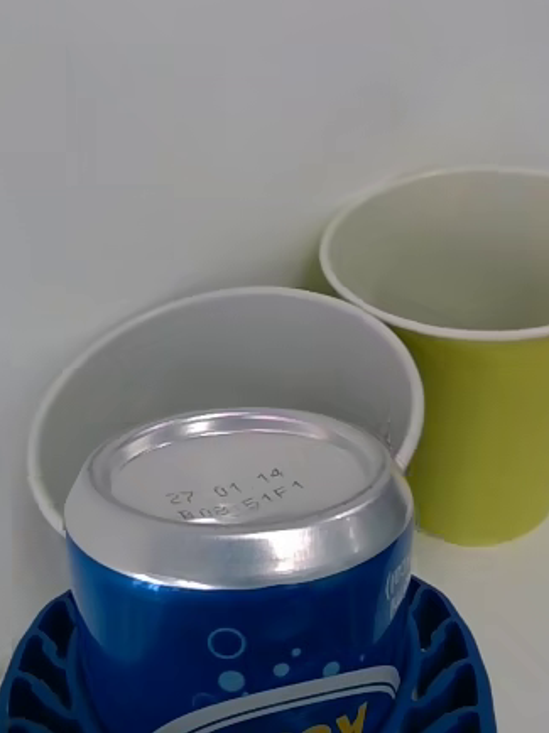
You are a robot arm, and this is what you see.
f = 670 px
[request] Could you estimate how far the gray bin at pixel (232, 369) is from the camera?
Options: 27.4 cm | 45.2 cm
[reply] 45.2 cm
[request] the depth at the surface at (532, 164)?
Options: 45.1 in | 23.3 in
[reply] 23.3 in
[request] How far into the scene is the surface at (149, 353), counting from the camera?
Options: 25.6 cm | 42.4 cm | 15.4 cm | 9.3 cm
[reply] 42.4 cm
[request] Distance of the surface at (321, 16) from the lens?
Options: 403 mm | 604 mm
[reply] 403 mm
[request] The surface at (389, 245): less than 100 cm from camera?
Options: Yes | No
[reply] Yes
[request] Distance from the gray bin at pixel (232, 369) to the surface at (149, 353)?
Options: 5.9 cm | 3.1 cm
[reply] 5.9 cm
